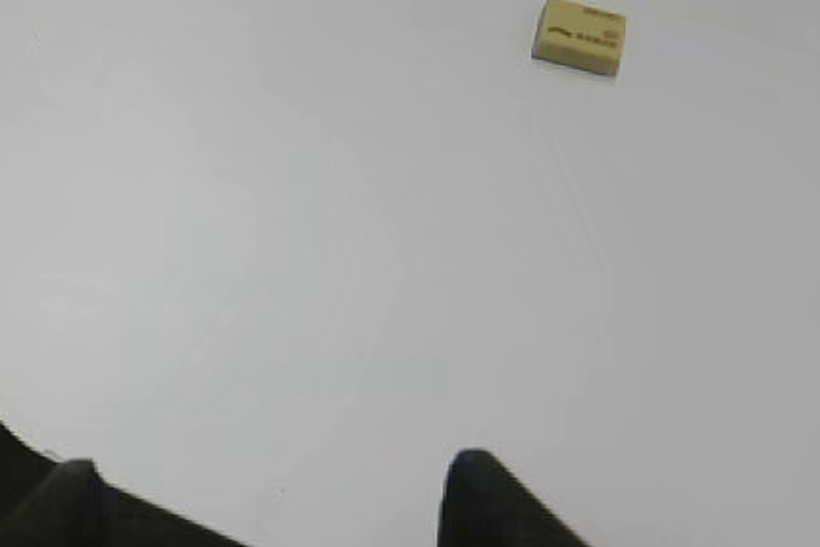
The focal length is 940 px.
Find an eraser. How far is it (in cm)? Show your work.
Location: (580, 37)
Endpoints: (540, 26), (622, 47)
Apparent size = sqrt((622 - 540)^2 + (47 - 26)^2) = 85 px
Actual size: about 3.2 cm
Depth = focal length * actual size / apparent size = 940 * 3.2 / 85 = 35.4 cm
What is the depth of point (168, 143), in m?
0.349
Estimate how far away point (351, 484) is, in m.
0.314
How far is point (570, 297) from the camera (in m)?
0.339
